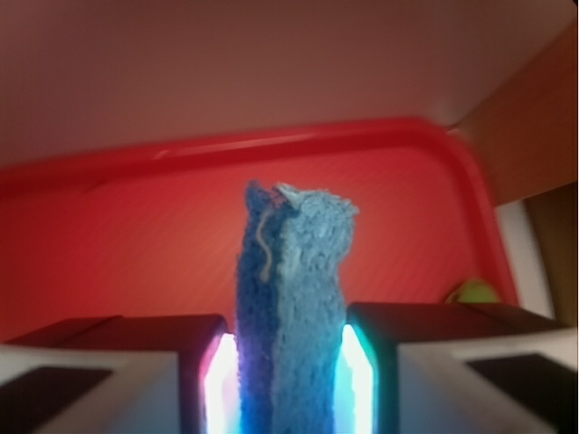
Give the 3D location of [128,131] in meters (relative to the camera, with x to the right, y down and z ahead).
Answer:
(-0.096, -0.059, 0.191)

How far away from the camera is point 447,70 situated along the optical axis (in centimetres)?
17.4

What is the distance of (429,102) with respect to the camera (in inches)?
8.19

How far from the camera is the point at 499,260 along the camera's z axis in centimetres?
20.9

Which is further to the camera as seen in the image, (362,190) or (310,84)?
(362,190)

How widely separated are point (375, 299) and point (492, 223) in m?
0.105

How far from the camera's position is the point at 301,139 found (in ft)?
0.718

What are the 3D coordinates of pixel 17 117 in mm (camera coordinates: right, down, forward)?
(-147, -60, 157)

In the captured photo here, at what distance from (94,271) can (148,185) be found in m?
0.071

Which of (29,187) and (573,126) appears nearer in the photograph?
(573,126)

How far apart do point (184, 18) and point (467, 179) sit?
21.8 cm

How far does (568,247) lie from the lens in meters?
0.202

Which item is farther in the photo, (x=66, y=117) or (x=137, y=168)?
(x=137, y=168)

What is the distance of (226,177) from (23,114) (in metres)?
0.128

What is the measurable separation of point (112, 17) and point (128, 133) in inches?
3.55

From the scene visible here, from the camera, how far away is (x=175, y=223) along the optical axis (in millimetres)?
212

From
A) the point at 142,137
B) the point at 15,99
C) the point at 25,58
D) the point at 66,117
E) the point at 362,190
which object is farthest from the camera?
the point at 362,190

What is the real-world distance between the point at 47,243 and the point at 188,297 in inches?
4.28

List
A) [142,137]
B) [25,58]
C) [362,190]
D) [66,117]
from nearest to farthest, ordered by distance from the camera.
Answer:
[25,58] → [66,117] → [142,137] → [362,190]

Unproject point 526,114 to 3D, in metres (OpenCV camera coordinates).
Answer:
(0.161, -0.069, 0.176)

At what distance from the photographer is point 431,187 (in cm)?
23.3

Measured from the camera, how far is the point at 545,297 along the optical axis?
8.85 inches

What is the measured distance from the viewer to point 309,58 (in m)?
0.154
